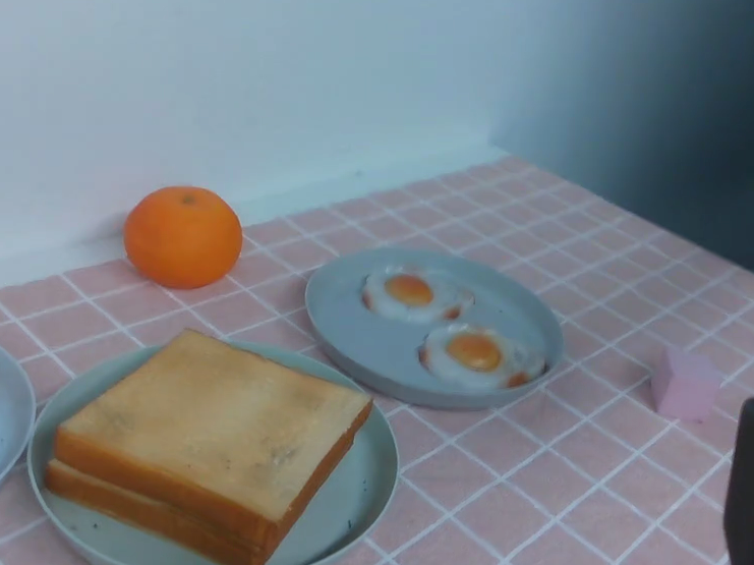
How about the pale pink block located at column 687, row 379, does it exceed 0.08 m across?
No
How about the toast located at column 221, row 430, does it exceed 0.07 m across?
Yes
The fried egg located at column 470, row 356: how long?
0.079 m
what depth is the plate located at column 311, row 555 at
0.452 m
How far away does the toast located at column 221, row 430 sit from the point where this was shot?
0.454 m
